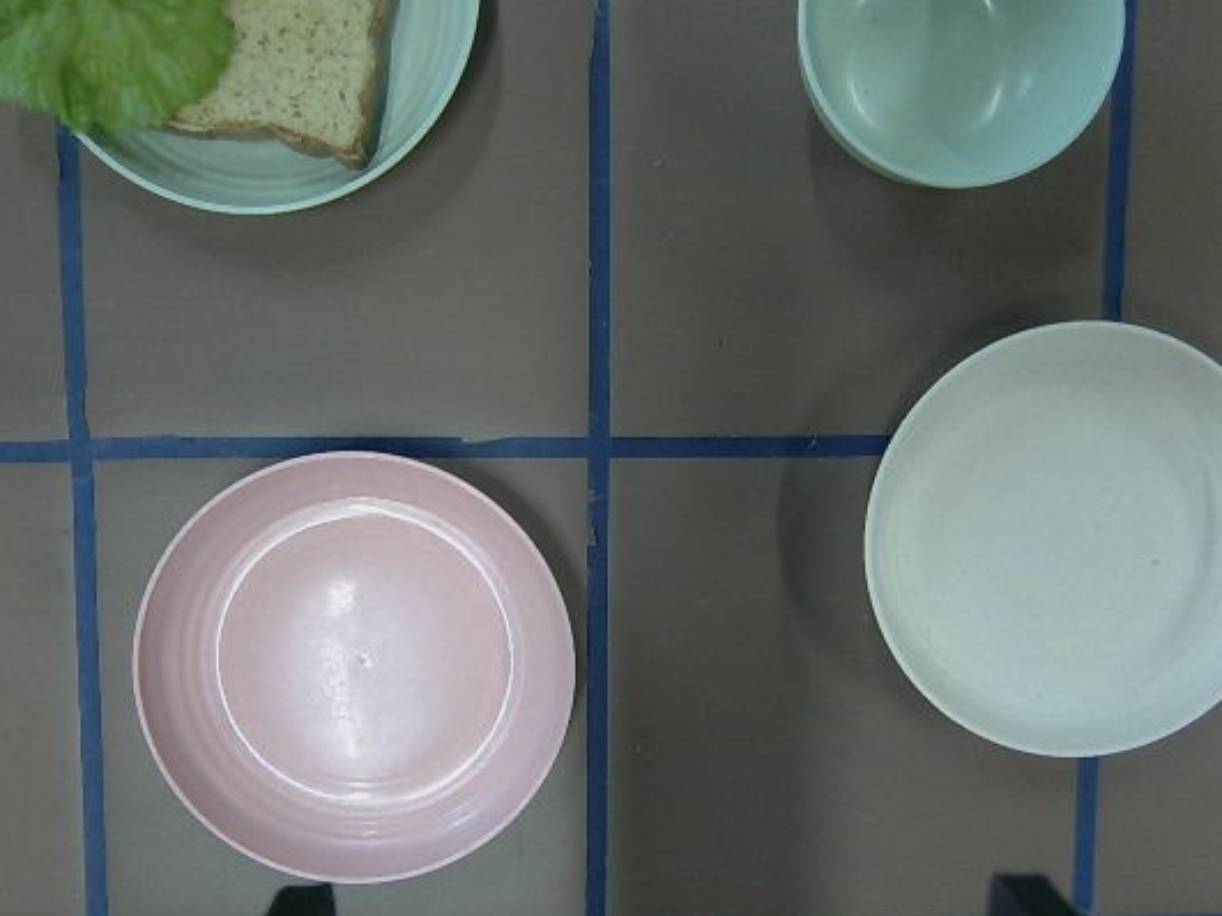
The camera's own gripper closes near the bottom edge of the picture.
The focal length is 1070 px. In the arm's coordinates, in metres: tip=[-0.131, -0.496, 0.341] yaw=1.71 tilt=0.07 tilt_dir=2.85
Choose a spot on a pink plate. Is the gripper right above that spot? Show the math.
Pink plate: at (353, 663)
Going straight down, the gripper lands at: (584, 603)
Gap right in the picture ≈ -0.111 m
Gap up in the picture ≈ -0.026 m
Picture right, in the arm's axes = (cos(yaw), sin(yaw)) = (cos(1.71), sin(1.71)) = (-0.139, 0.990)
Picture up, in the arm's axes = (-sin(yaw), cos(yaw)) = (-0.990, -0.139)
Move = gap right × picture right + gap up × picture up = -0.111 × (-0.139, 0.990) + (-0.026) × (-0.990, -0.139) = (0.041, -0.106) m
Target = tip + move = (-0.131, -0.496) + (0.041, -0.106) = (-0.090, -0.602) m
Length of the move = √(0.041² + (-0.106)²) = 0.114 m
Lined up (within 0.02 m)? 0.114 ≥ 0.02, so no
